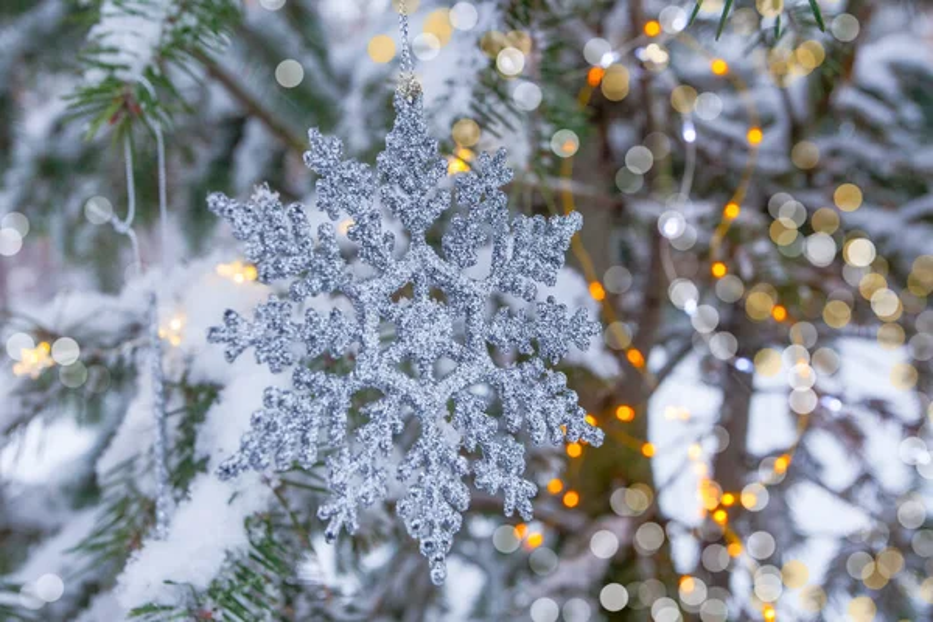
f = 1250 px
The snowflake ornament at (409, 335) appears at a camera distance of 27.2 centimetres.
The distance between the lens and the spot at pixel (447, 117) is 32.6 centimetres.
The spot at pixel (537, 420) lies at roughly 27.7 centimetres from the camera.
In this image, the depth of the spot at pixel (235, 415) is roughly 30.1 centimetres.
Relative to the camera, the spot at pixel (182, 336) sits at a depth of 33.3 centimetres.
From the spot at pixel (235, 415) to the snowflake ornament at (409, 335) it is 5.6 centimetres.
